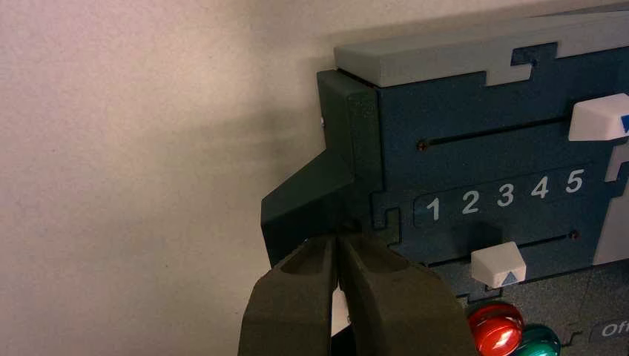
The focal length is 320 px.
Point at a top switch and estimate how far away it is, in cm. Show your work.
Location: (599, 124)
Edge pixels: (598, 98), (598, 140)
Size in the image = 140 - 98 = 42 px
True size ~ 1.5 cm
Distance from the camera = focal length * true size / size in the image = 320 * 1.5 / 42 = 11.4 cm
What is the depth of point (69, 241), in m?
0.211
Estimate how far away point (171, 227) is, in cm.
21.4
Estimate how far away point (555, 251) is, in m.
0.148
